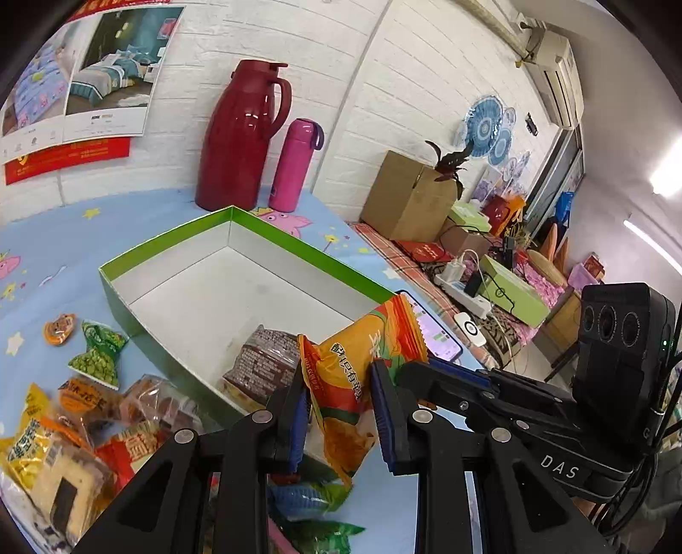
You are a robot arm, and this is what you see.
Need to know how much deeper the green box located at (128, 294) is than the spot at pixel (255, 396). Report lengths in millimeters. Around 29 mm deeper.
Camera distance of the spot at pixel (525, 290), in millimeters? It's about 713 mm away.
Which object has the greater depth, the spot at pixel (417, 225) or the spot at pixel (331, 495)? The spot at pixel (417, 225), by depth.
Out of the spot at pixel (354, 182) and the spot at pixel (252, 93), which is closer in? That would be the spot at pixel (252, 93).
What depth does the camera see the spot at pixel (541, 181) at, in millimeters? Approximately 1484 mm.
